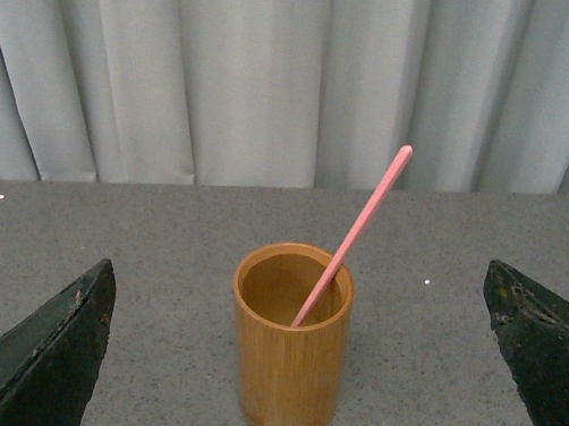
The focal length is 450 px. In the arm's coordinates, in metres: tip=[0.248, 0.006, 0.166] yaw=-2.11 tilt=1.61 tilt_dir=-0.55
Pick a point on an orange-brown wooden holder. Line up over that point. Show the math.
Orange-brown wooden holder: pixel (291, 352)
Where the gripper would land: below the picture
Gap right in the picture ≈ 0.011 m
Gap up in the picture ≈ 0.120 m
Picture right, in the arm's axes = (cos(yaw), sin(yaw)) = (cos(-2.11), sin(-2.11)) = (-0.513, -0.858)
Picture up, in the arm's axes = (-sin(yaw), cos(yaw)) = (0.858, -0.513)
Move = gap right × picture right + gap up × picture up = 0.011 × (-0.513, -0.858) + 0.120 × (0.858, -0.513) = (0.097, -0.071) m
New position = tip + move = (0.248, 0.006) + (0.097, -0.071) = (0.345, -0.065) m
Distance to move = √(0.097² + (-0.071)²) = 0.120 m
Lined up already (within 0.02 m)? 0.120 ≥ 0.02, so no
